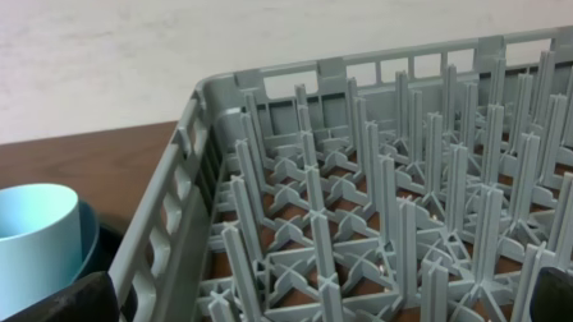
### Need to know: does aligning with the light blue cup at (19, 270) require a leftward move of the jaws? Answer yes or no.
Yes.

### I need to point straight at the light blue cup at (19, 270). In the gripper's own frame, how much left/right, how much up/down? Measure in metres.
Left: 0.195 m; down: 0.107 m.

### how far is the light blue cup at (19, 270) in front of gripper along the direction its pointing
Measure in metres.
Approximately 0.137 m.

